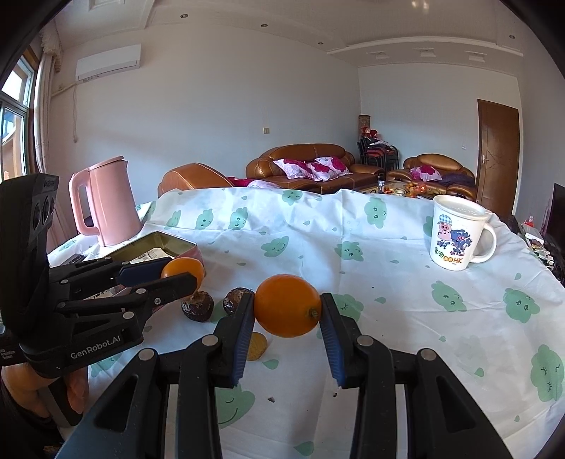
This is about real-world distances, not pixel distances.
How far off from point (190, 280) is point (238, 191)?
1.226 feet

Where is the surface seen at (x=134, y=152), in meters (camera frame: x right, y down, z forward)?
(-1.645, -0.989, 1.791)

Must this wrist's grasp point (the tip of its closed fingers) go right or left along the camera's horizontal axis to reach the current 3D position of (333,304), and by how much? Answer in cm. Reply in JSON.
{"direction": "right", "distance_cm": 2.3}

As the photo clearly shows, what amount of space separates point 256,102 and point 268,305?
313.4 cm

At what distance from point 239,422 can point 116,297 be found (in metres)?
0.122

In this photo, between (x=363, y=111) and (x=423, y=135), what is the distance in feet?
4.730

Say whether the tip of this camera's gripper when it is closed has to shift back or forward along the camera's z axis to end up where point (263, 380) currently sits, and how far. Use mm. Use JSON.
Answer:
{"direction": "forward", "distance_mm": 23}

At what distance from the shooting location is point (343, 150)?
346.6 cm

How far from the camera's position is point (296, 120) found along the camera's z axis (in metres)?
3.004

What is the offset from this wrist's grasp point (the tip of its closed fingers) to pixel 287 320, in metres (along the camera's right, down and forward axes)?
(0.000, 0.002, -0.027)

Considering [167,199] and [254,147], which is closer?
[167,199]

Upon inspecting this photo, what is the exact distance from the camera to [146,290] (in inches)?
4.59

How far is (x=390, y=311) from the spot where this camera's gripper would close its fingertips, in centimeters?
14.2

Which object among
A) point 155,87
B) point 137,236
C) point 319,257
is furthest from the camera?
point 155,87

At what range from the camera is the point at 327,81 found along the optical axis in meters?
3.119

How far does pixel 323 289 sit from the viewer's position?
24.7 centimetres

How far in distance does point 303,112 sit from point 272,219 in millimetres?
3327

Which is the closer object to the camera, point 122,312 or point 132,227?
point 122,312

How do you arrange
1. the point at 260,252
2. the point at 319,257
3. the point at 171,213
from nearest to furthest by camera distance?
the point at 319,257, the point at 260,252, the point at 171,213

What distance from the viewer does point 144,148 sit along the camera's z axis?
1851mm

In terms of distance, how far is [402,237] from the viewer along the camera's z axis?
353mm

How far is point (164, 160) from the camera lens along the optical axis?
6.738 feet

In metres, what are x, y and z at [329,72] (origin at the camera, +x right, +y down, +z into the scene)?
(0.830, -3.197, 3.055)

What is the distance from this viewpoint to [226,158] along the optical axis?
2.537 metres

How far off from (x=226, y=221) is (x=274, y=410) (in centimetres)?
39.5

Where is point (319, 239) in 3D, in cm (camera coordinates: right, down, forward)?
(5.9, -0.6, 36.7)
